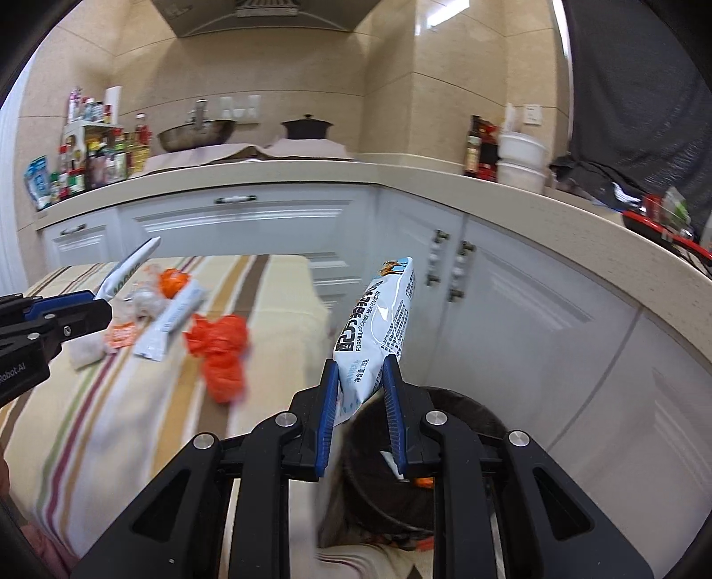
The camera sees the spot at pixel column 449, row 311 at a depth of 526 mm.
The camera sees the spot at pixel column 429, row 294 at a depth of 593 mm.
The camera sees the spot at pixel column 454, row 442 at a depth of 66 mm.
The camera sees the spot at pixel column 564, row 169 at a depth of 601 mm.
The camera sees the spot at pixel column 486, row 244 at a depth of 411 mm.
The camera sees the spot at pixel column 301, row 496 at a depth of 135 mm.
